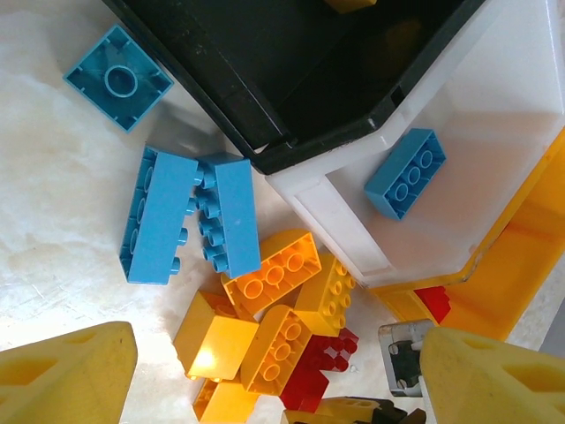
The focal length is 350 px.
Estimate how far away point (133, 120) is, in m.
0.154
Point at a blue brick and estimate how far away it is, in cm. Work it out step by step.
Position in the image: (115, 75)
Endpoints: (95, 105), (145, 54)
Apparent size = √((145 - 95)² + (105 - 54)²) = 71 px
Actual size ≈ 3.1 cm
Depth = focal length · actual size / apparent size = 350 · 3.1 / 71 = 15.3 cm
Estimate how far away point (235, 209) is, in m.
0.180
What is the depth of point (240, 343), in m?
0.205
